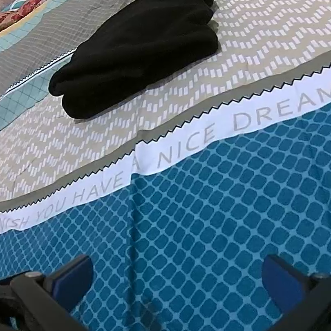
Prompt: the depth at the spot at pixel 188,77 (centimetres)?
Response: 31.7 cm from the camera.

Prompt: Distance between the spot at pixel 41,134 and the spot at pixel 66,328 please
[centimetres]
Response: It comes to 41.8 cm.

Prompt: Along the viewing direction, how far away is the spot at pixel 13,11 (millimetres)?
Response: Somewhere near 1022 mm.

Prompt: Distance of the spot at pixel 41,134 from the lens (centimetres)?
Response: Looks like 43.7 cm.

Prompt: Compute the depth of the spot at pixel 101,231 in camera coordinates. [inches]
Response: 9.8 in, roughly.

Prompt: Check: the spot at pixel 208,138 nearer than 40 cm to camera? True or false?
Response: True

